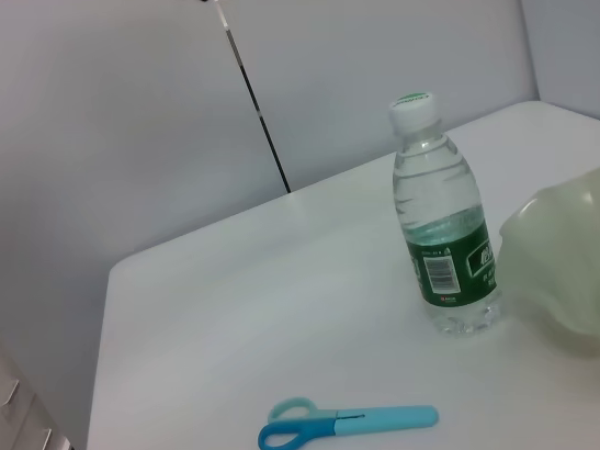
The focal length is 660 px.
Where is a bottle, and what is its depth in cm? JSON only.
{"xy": [443, 235], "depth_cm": 45.7}
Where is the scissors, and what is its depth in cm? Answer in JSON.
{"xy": [344, 423], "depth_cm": 44.2}
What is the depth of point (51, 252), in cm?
80.6
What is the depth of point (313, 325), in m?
0.569
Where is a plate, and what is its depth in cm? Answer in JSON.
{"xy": [564, 268], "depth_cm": 50.9}
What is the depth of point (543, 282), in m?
0.480
